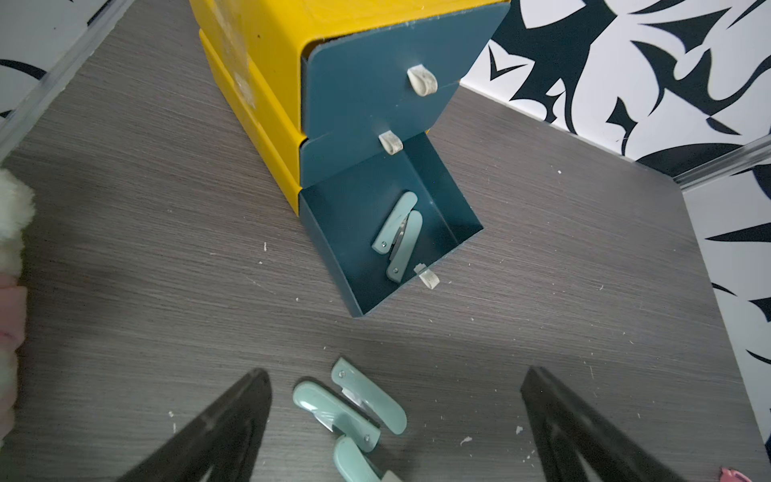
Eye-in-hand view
The arm's lateral step to align the jaws with the table knives is 1.0 inches to the left.
The depth of the table knives is 11.1 inches.
Judging by the wrist camera, the tool tip reaches alignment with the table knives by moving down.
